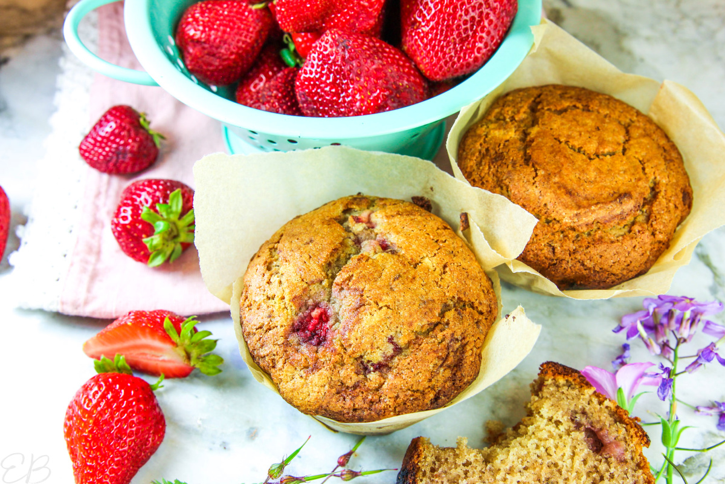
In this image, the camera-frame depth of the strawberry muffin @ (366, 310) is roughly 0.22 m.
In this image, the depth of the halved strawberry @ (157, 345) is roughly 0.25 m.
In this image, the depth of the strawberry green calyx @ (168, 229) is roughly 0.26 m.
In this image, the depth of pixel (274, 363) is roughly 0.22 m.
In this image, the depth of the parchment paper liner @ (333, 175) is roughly 0.25 m.
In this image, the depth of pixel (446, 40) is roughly 0.24 m.
